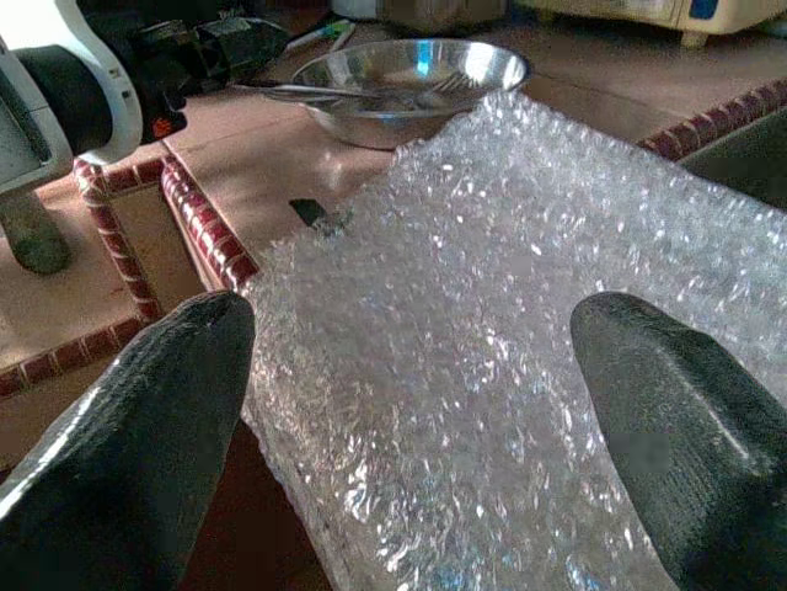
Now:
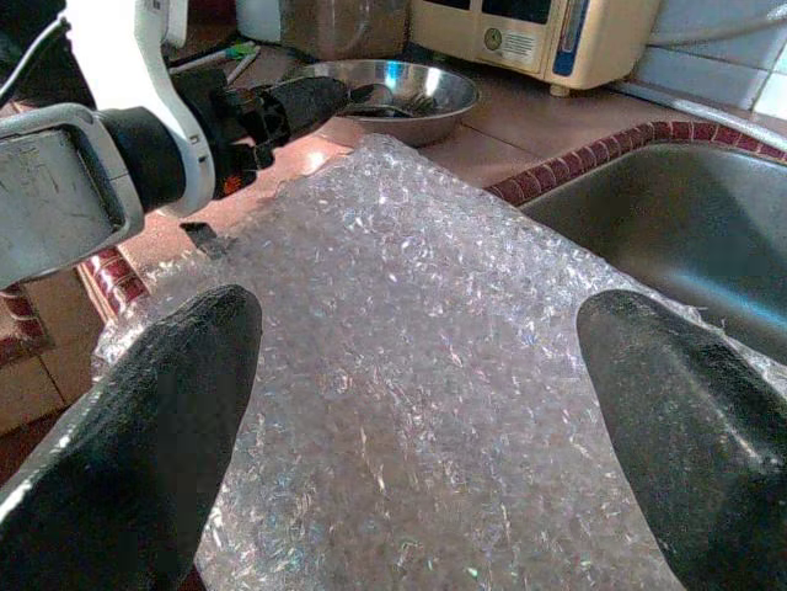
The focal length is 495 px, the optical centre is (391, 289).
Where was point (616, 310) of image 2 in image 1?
on the gripper
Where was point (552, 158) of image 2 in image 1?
[694, 114]
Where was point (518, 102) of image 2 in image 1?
[644, 57]
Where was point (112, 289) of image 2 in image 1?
[225, 270]
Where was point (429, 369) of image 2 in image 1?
hidden
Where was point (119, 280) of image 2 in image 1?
[232, 260]
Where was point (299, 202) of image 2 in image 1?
[421, 169]
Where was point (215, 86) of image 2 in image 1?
moved
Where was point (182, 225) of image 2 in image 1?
[291, 203]
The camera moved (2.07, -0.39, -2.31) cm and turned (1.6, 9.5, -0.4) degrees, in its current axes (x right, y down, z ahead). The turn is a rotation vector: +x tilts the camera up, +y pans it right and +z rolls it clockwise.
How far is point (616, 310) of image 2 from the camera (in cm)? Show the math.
In image 1: it moves with the camera, so can't triangulate
Depth ≈ 8.8 cm
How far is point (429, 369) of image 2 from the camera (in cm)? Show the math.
In image 1: hidden, so can't triangulate
Depth ≈ 16.7 cm
